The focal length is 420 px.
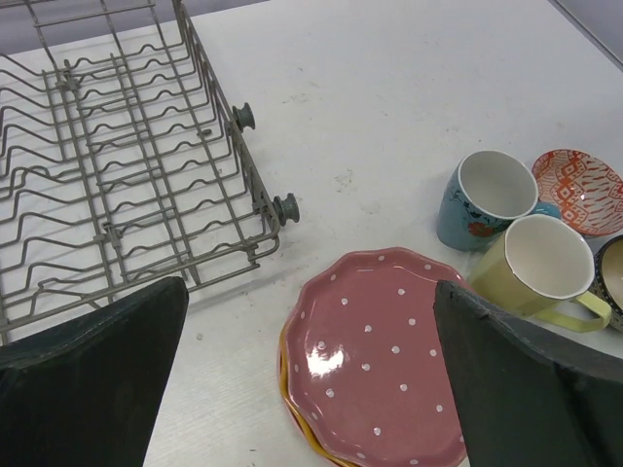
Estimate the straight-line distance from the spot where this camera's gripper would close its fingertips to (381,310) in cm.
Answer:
25.7

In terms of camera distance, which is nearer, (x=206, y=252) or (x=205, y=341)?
(x=205, y=341)

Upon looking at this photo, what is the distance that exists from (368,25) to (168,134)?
35.8 cm

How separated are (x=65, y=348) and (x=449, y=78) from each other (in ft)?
2.11

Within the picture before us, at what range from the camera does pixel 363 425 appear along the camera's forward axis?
1.138 ft

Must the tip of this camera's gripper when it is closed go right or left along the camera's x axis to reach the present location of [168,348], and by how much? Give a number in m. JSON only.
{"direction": "left", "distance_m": 0.044}

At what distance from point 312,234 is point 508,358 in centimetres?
39.6

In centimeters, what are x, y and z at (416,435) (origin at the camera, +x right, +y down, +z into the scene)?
(8.7, 16.8, 34.4)

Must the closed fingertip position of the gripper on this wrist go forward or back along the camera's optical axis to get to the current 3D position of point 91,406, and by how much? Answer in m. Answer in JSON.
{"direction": "back", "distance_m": 0.058}

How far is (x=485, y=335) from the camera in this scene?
10.0cm

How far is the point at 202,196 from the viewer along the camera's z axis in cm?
49.1

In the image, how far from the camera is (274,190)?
50.3cm

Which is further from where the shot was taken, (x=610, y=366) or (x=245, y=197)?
(x=245, y=197)

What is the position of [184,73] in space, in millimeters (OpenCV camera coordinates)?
(-171, -216, 574)

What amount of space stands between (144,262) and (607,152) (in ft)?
2.04

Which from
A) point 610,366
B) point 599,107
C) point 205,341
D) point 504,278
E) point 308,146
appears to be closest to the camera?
point 610,366

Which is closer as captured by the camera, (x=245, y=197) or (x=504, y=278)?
(x=504, y=278)

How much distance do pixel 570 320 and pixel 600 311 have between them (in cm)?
4.1

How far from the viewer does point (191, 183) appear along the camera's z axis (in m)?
0.50

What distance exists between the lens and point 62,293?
0.43 metres

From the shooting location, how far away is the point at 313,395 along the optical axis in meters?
0.35

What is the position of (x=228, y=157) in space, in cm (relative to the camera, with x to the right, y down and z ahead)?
(-10.1, -9.3, 51.9)

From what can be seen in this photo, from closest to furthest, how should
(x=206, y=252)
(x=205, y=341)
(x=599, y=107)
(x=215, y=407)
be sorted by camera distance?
(x=215, y=407) → (x=205, y=341) → (x=206, y=252) → (x=599, y=107)

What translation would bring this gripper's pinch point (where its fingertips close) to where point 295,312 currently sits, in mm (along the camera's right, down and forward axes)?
(-13, 52, 227)

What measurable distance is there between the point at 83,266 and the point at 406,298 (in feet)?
1.09

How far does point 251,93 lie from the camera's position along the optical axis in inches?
22.49

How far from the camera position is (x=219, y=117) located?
0.53 metres
